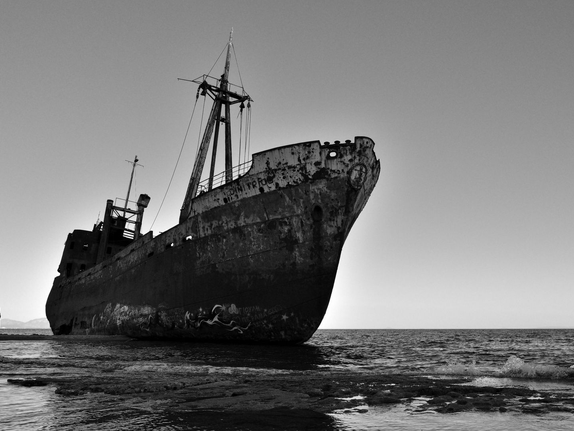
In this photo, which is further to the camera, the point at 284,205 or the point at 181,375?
the point at 284,205

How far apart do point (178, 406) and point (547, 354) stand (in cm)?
1773

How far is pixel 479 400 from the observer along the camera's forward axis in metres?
4.22

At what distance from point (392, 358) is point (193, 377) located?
26.7ft

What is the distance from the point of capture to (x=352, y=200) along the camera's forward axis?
13.9 metres

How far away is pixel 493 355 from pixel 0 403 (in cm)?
1572

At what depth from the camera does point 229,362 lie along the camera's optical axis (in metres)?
8.60

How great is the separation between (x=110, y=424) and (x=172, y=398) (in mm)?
1260

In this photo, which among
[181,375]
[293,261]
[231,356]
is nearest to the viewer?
[181,375]

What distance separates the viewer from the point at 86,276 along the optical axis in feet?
85.0

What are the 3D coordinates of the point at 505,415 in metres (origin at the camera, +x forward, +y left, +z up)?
(3.60, -1.87, -1.71)

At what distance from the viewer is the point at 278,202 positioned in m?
14.1

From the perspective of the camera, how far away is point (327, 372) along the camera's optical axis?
7.21 metres

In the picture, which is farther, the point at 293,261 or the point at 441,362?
the point at 293,261

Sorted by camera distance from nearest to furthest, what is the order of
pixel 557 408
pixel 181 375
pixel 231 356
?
pixel 557 408, pixel 181 375, pixel 231 356

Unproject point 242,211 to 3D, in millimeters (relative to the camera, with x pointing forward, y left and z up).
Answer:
(14559, 1560, 135)

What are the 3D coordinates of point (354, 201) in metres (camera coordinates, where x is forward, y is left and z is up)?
(13.98, -2.25, 0.48)

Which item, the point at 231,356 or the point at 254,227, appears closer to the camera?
the point at 231,356

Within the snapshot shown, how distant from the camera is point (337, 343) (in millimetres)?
24933

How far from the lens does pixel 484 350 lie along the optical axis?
1899cm

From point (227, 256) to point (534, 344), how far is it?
847 inches

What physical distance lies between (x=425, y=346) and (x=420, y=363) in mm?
11362

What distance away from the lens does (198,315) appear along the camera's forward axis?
49.9 ft
